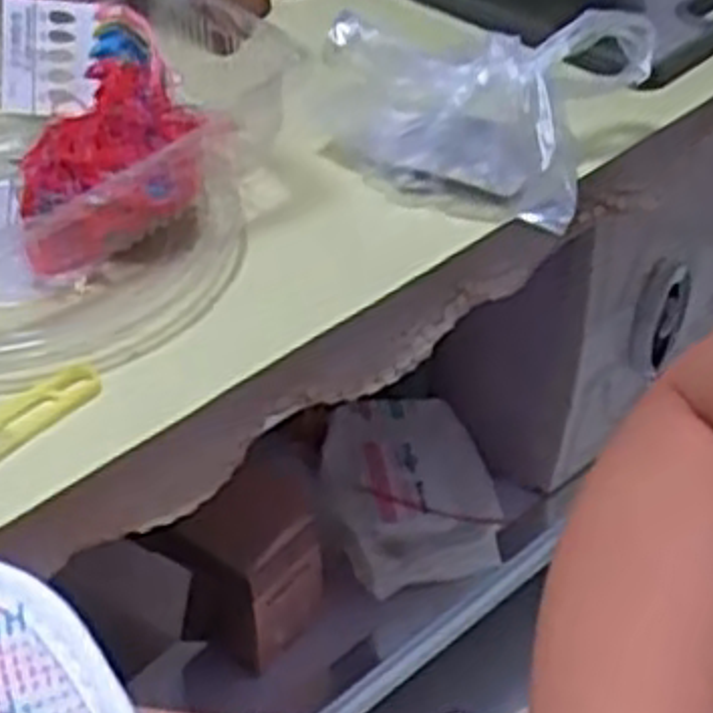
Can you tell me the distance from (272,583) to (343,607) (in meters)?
0.088

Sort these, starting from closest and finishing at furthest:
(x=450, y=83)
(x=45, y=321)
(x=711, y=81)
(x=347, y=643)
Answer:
(x=45, y=321), (x=450, y=83), (x=711, y=81), (x=347, y=643)

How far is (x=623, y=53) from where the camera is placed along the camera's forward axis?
0.699m

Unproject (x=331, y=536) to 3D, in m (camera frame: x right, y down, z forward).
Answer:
(-0.019, 0.135, 0.927)

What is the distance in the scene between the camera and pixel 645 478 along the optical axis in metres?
0.400

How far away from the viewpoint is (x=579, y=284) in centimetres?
84.0

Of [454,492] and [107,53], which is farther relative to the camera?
[454,492]

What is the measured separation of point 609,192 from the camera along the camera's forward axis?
0.743 metres

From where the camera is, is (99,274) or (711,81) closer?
(99,274)

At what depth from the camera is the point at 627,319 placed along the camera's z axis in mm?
911

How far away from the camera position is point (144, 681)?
0.722 metres

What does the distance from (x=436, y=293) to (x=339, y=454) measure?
0.321 metres

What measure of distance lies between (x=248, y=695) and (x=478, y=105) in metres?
0.434

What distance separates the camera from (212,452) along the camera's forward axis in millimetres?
587

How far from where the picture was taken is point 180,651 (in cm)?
71.5

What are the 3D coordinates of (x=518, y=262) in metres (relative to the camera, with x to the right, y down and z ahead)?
(0.091, -0.052, 0.708)

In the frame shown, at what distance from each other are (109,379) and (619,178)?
1.102ft

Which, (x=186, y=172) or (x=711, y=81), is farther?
(x=711, y=81)

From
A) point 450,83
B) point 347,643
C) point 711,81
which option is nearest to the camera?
point 450,83

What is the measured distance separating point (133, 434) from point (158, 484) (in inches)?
1.37

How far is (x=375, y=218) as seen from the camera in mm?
685

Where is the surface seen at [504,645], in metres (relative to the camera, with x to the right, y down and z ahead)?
(0.129, 0.252, 1.083)

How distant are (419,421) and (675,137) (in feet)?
1.063
